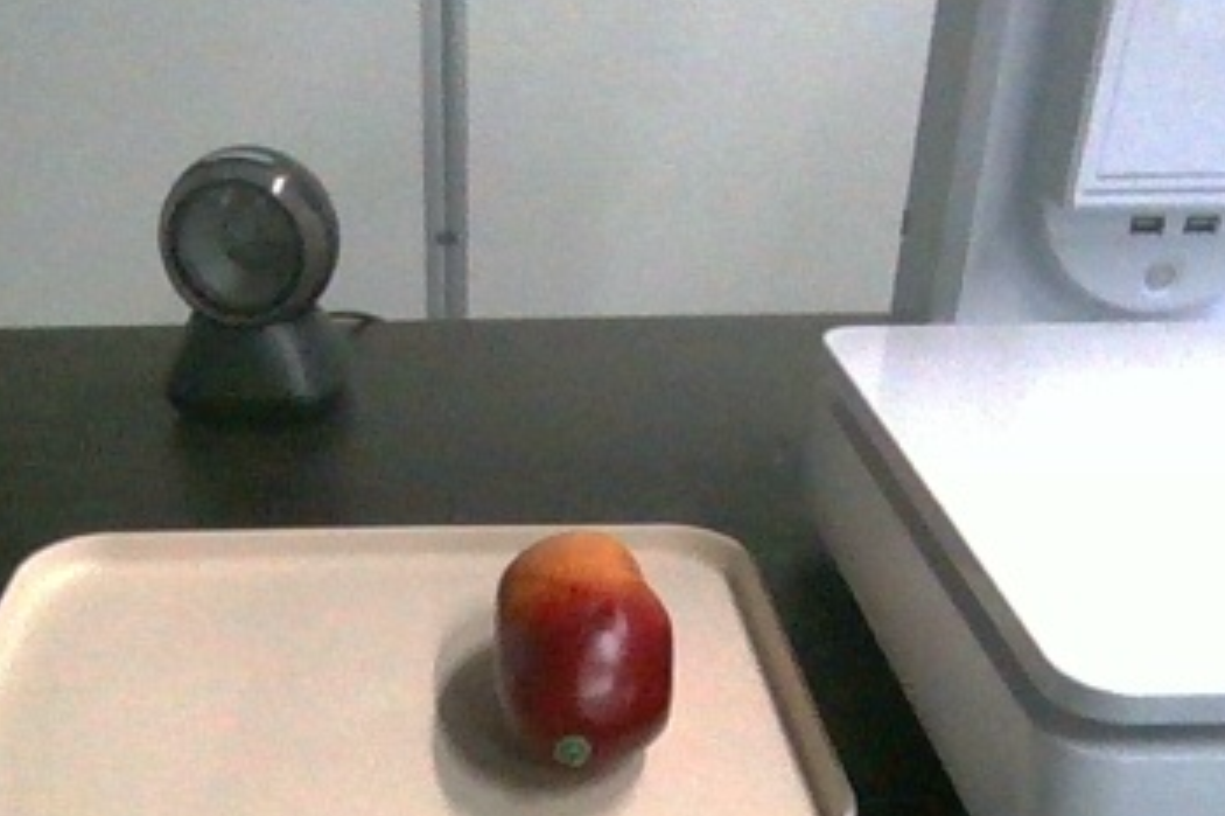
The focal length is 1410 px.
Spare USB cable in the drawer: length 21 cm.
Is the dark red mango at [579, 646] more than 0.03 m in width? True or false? True.
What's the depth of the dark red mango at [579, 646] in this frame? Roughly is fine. About 0.44 m.
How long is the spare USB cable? The spare USB cable is 21 cm long.
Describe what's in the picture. A red and orange fruit sits on a light tray on a dark tabletop, with a round-headed black device on a stand behind it and a white machine on the right.
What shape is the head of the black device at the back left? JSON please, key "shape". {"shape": "round"}
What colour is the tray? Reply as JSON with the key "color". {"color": "beige"}
